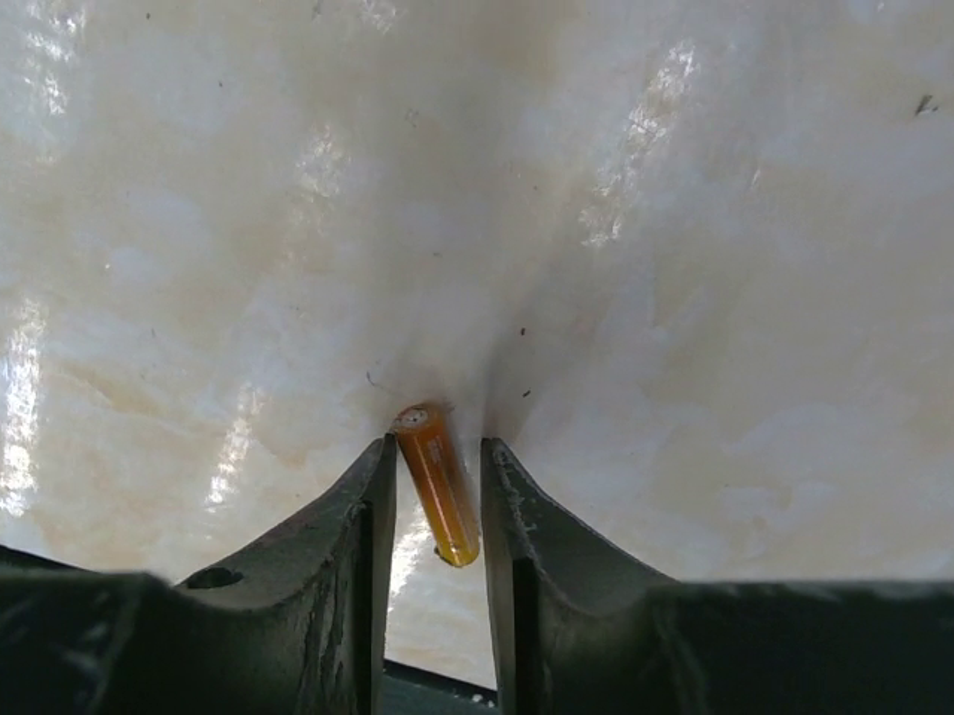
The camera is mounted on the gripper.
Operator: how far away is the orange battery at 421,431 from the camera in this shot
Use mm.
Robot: It's roughly 142 mm from the lens.
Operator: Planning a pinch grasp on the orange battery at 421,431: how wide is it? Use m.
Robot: Looks like 0.011 m.
